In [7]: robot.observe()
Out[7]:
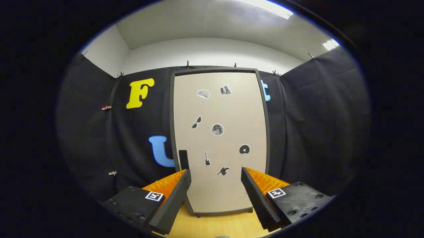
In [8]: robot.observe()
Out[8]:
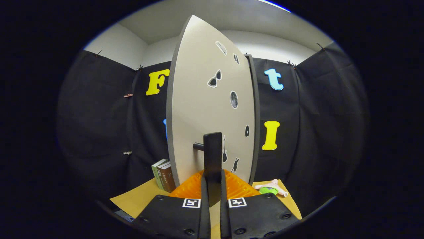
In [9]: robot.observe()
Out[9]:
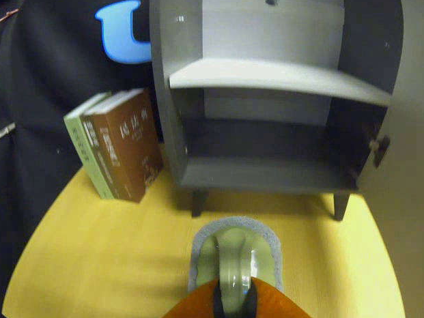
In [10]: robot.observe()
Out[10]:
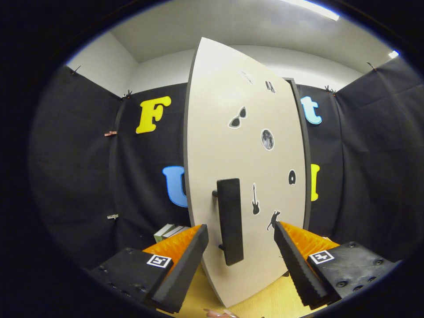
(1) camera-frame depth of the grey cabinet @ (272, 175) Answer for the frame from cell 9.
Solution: 39 centimeters
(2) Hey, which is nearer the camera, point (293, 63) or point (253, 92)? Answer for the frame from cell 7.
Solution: point (253, 92)
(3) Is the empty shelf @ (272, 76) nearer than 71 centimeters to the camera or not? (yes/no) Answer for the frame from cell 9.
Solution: yes
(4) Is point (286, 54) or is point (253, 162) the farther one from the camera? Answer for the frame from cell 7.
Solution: point (286, 54)
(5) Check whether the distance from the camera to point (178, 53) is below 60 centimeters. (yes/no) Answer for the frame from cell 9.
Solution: yes
